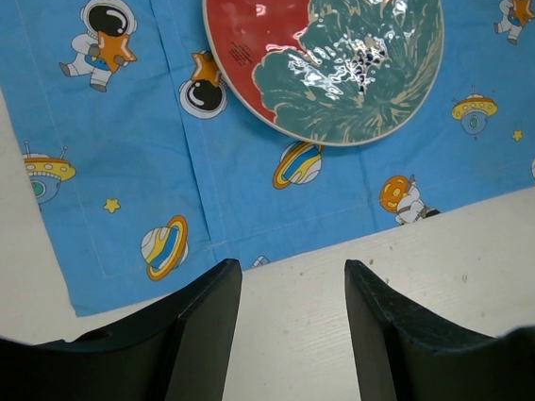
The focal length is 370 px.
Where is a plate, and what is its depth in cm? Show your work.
Position in the image: (334, 69)
Edge pixels: (221, 70), (438, 70)
Apparent span = 438 - 221 = 217 px
Real span ≈ 19.7 cm
Depth = focal length × real span / apparent span = 370 × 19.7 / 217 = 33.6 cm
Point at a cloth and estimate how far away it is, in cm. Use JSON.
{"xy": [160, 180], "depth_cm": 30.9}
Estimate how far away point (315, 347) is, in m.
0.352
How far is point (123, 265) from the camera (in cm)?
30.6
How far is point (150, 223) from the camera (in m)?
0.309
